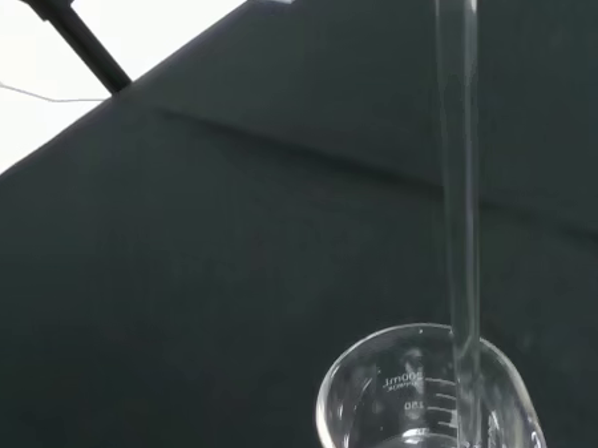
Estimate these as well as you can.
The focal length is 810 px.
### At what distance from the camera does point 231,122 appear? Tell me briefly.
Somewhere near 57.0 cm.

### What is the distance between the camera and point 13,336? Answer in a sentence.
The camera is 44.1 cm from point 13,336.

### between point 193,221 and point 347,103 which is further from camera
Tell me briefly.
Looks like point 347,103.

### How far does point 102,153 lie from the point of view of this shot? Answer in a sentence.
The camera is 56.2 cm from point 102,153.

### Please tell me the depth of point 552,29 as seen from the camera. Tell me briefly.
Close to 61.2 cm.

